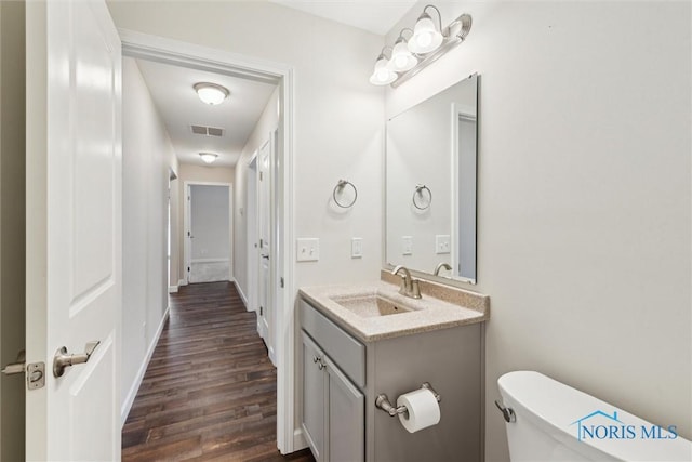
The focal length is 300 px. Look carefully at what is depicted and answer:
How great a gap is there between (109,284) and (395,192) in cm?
144

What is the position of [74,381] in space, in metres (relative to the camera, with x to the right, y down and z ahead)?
(-0.75, 0.42, 0.84)

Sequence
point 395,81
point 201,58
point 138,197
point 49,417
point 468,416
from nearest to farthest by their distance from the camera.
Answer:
point 49,417 < point 468,416 < point 201,58 < point 395,81 < point 138,197

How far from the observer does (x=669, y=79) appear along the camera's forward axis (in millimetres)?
747

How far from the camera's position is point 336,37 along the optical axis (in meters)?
1.75

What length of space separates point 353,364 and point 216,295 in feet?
14.7

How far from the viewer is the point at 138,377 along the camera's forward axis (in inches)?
90.1

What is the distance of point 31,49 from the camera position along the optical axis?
649 millimetres

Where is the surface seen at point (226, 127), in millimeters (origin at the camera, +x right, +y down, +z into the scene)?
(-1452, -1261, 3662)

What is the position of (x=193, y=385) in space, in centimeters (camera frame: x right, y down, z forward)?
(-118, 119, 232)

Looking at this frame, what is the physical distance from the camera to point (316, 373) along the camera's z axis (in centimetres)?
147

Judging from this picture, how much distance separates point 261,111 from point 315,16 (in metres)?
1.64

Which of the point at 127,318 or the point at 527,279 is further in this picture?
the point at 127,318

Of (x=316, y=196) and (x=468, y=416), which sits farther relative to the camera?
(x=316, y=196)

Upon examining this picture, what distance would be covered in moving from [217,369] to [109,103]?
7.15 ft

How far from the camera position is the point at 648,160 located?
2.58ft

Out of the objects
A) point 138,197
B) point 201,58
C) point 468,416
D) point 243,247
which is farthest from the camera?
point 243,247

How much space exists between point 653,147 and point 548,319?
0.59 meters

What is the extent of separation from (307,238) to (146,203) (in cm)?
186

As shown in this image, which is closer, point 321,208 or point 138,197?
point 321,208

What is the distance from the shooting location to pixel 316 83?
66.6 inches

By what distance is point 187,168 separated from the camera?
19.1ft

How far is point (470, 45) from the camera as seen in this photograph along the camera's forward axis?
51.9 inches
